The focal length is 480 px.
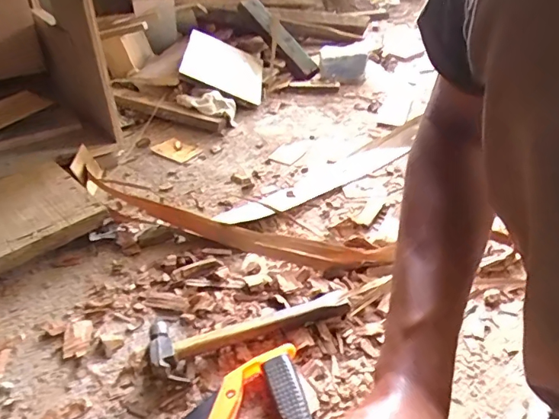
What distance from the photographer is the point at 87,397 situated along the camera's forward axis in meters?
0.53

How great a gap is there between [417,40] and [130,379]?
1.71m

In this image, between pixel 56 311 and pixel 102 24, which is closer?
pixel 56 311

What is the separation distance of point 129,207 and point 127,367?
0.33 metres

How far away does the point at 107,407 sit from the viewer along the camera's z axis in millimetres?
517

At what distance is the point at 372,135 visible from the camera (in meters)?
1.03

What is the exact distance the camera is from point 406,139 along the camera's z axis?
1008 mm

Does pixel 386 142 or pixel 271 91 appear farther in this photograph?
pixel 271 91

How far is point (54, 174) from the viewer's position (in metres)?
0.80

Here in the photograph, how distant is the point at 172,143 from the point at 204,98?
14.6cm

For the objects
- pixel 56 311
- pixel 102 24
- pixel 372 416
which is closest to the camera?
pixel 372 416

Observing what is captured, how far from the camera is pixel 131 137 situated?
40.03 inches

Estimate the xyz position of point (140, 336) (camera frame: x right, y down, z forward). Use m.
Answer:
(-0.174, 0.159, 0.598)

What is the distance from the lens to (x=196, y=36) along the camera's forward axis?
1.17 meters

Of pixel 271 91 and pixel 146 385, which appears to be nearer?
pixel 146 385

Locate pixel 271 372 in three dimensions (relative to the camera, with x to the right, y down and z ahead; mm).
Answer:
(-8, 178, 521)

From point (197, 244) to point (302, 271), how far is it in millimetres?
169

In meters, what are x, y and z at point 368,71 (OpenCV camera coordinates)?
(0.267, -0.414, 1.430)

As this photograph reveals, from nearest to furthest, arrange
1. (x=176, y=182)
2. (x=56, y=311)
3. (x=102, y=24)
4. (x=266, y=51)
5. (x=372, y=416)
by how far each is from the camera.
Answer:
(x=372, y=416) → (x=56, y=311) → (x=176, y=182) → (x=102, y=24) → (x=266, y=51)

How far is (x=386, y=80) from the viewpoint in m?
1.40

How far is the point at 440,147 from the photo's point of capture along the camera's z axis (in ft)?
1.33

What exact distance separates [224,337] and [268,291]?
109mm

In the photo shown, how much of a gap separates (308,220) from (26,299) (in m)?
0.43
